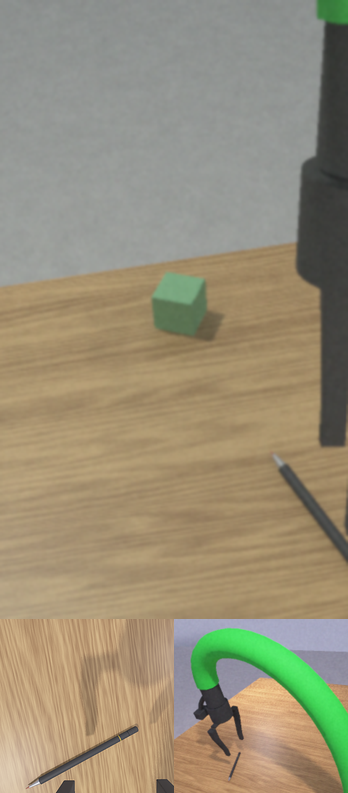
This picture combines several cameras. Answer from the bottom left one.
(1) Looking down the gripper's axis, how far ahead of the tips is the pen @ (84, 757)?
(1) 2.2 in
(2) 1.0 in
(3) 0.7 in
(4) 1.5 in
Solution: (1) 2.2 in
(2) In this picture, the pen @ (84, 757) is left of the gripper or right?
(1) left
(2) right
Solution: (1) left
